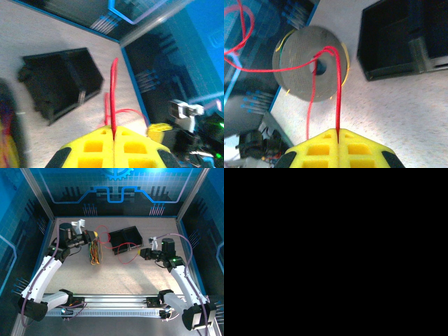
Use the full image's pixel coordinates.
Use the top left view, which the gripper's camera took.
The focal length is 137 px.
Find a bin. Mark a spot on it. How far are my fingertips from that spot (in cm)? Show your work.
Where the fingertips would meet: pixel (113, 133), depth ~ 9.3 cm
Bin: pixel (59, 80), depth ~ 44.7 cm
Ahead = object depth - fingertip depth = 44.7 - 9.3 = 35.4 cm
Right of the fingertips ~ -17.3 cm
Down from the fingertips ~ -4.5 cm
Total distance = sqrt(ahead**2 + right**2 + down**2) = sqrt(35.4**2 + (-17.3)**2 + (-4.5)**2) = 39.7 cm
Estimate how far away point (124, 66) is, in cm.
84.4
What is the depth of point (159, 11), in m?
0.758
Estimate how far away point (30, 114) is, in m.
0.357
